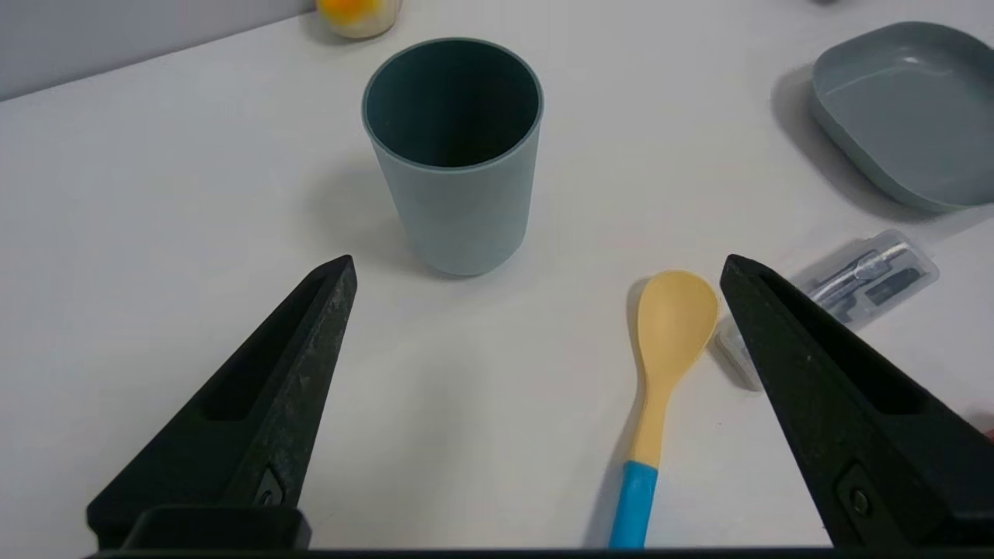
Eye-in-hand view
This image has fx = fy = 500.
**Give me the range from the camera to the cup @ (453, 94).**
9.2 inches

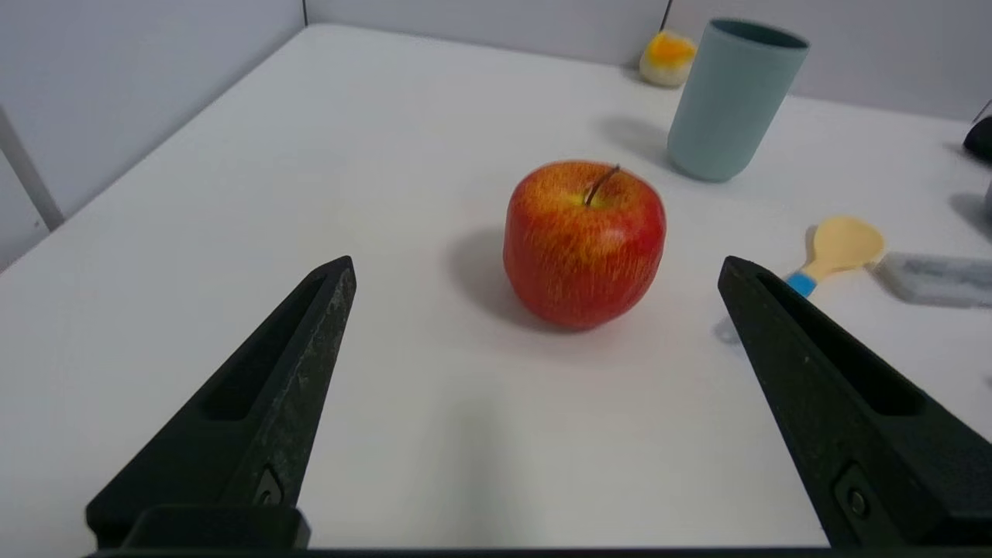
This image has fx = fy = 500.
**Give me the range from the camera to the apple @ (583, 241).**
8.3 inches

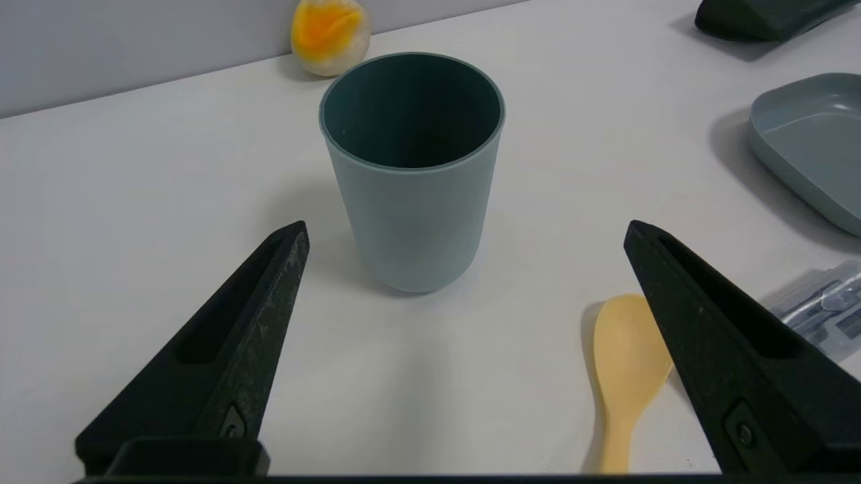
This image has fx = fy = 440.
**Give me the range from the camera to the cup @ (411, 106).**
8.1 inches

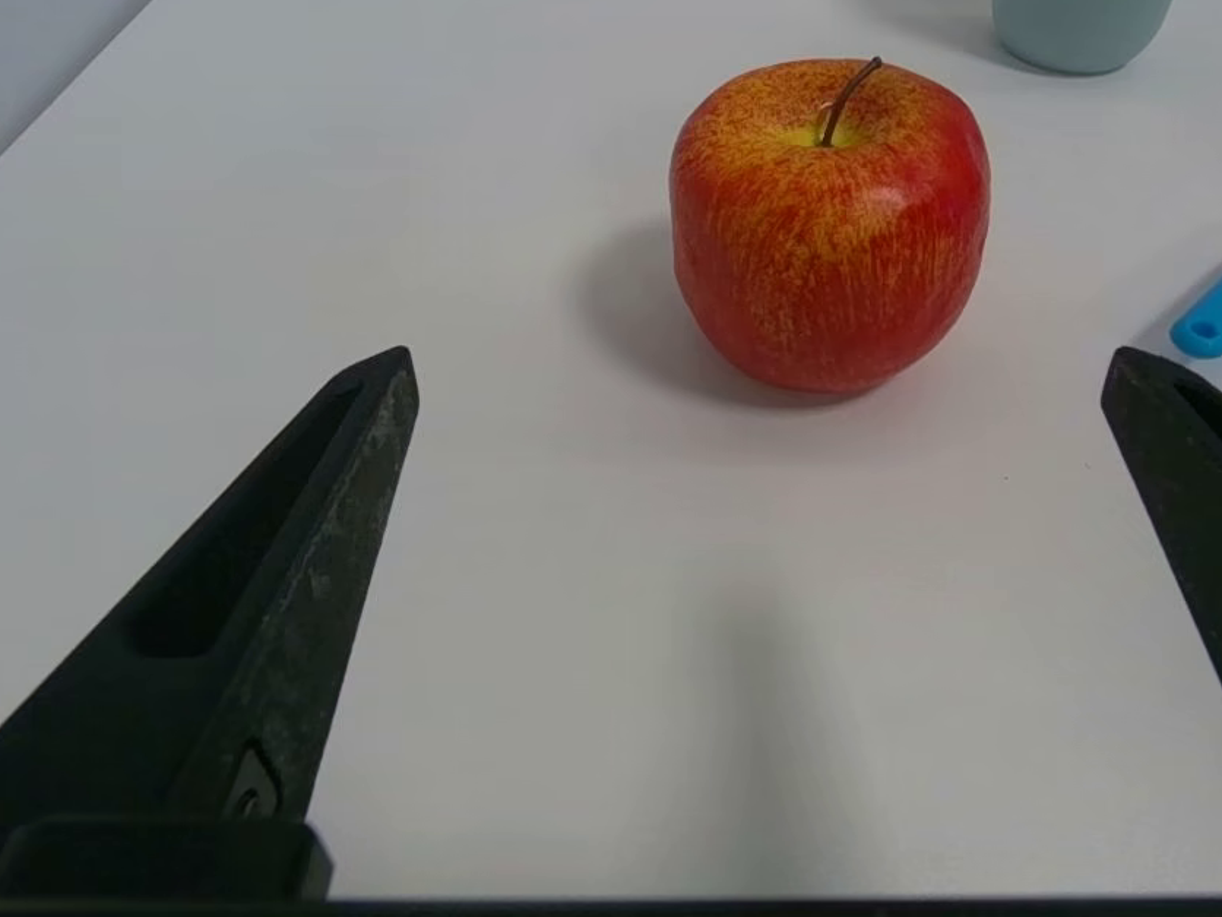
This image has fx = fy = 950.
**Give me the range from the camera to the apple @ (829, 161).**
8.0 inches

